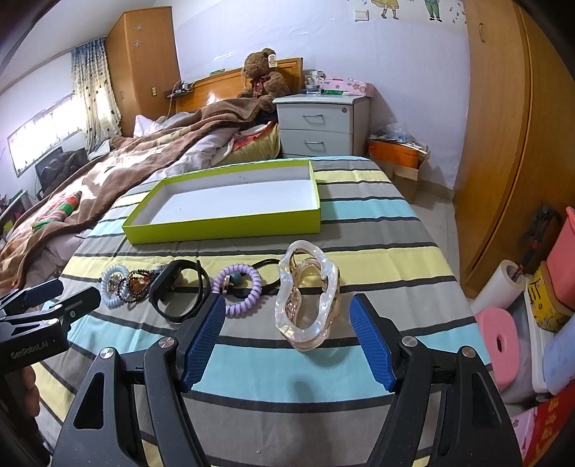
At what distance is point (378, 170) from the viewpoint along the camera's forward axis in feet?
1.219

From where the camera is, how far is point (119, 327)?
17.2cm

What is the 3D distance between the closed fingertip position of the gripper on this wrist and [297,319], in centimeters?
5.6

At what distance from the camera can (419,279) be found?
7.42 inches

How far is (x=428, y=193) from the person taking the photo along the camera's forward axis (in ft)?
4.032

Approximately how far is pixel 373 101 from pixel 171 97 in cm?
188.2

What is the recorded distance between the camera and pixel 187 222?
24.4cm

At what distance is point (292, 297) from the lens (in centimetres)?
16.6

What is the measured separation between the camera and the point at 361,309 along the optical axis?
0.099 meters

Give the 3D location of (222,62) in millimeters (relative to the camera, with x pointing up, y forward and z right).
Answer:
(1541, 1382, -544)

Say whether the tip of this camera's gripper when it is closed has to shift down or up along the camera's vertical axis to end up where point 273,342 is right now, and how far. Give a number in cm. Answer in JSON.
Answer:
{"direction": "down", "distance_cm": 4.3}

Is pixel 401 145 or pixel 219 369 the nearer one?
pixel 219 369

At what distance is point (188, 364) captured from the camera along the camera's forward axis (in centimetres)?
6.4

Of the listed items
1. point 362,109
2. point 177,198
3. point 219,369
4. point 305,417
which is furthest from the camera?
point 362,109

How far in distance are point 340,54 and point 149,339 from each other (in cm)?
156.3

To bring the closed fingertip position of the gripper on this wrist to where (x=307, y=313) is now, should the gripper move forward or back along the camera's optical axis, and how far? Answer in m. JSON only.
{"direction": "forward", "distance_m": 0.051}

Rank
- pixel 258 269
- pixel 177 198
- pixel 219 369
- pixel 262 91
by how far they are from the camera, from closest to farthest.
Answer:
pixel 219 369 → pixel 258 269 → pixel 177 198 → pixel 262 91

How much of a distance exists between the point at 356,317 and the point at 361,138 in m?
1.152

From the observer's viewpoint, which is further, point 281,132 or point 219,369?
point 281,132

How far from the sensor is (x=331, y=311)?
15.6 centimetres

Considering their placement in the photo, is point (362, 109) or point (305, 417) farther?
point (362, 109)

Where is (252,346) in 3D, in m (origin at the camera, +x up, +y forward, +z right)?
(-0.083, 0.160, -0.027)

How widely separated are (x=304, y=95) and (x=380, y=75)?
517 millimetres

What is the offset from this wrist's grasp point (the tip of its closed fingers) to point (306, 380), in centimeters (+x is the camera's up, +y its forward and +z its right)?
(-6.3, 0.7, 1.4)

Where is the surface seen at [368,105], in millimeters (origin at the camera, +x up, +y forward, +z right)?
(780, 1037, 473)

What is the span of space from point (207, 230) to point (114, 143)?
233.9 centimetres

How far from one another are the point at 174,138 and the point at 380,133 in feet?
3.920
